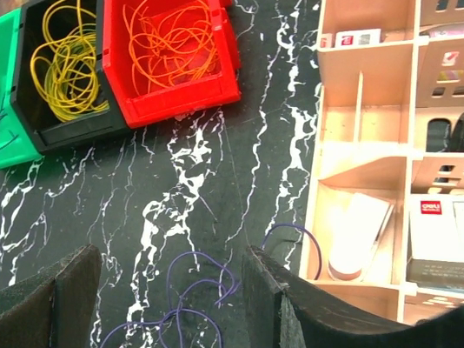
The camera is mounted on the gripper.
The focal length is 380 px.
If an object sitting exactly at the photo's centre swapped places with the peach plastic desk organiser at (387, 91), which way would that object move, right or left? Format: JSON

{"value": "right"}

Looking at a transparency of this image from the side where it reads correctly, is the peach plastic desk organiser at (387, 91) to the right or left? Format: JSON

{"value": "right"}

